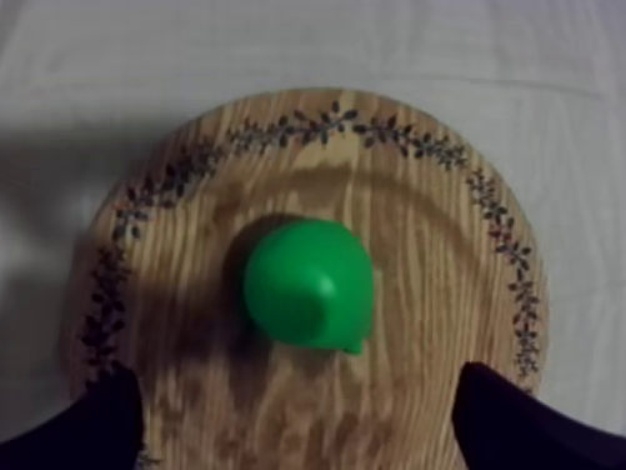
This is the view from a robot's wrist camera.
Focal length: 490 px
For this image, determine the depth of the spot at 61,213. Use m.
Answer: 0.217
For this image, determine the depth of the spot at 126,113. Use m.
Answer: 0.225
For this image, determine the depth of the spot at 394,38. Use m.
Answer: 0.259
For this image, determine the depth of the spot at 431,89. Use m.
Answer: 0.264
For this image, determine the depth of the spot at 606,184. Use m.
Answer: 0.299
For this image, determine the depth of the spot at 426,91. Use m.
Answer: 0.263
